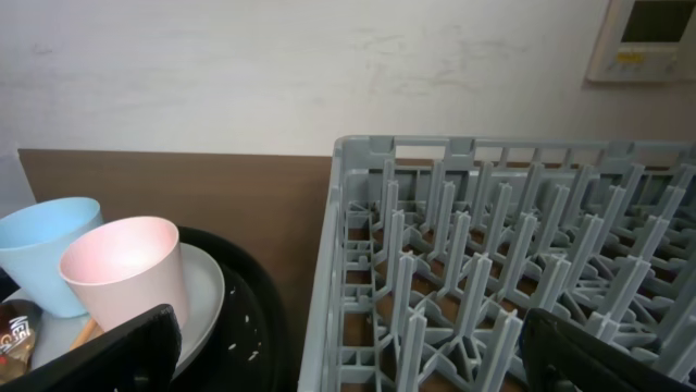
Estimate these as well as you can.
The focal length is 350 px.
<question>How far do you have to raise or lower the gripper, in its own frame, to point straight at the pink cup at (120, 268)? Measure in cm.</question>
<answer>10.0 cm down</answer>
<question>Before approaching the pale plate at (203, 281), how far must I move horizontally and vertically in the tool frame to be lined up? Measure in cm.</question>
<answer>13.6 cm left, then 14.3 cm down</answer>
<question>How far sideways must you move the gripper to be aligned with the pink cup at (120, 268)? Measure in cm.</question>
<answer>18.2 cm left</answer>
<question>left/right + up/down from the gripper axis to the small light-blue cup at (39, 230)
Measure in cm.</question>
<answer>26.5 cm left, then 8.2 cm down</answer>
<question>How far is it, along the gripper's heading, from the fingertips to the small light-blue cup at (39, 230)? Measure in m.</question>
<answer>approximately 0.188 m</answer>
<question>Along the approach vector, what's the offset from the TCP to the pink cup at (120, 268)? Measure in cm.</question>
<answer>approximately 15.9 cm</answer>
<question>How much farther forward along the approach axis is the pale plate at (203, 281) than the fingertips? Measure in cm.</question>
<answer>approximately 19.8 cm</answer>
